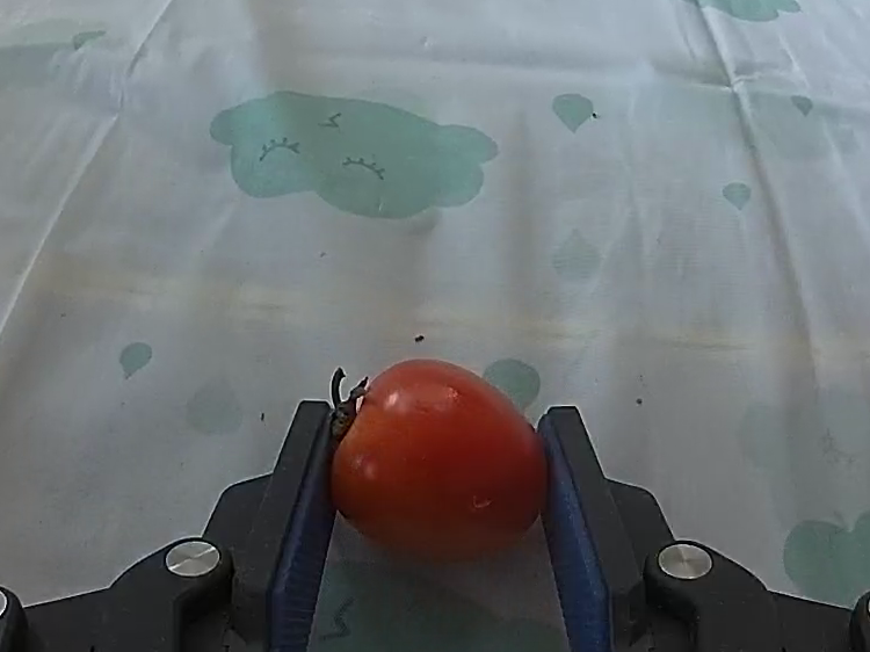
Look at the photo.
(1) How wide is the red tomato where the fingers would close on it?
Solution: 3.2 centimetres.
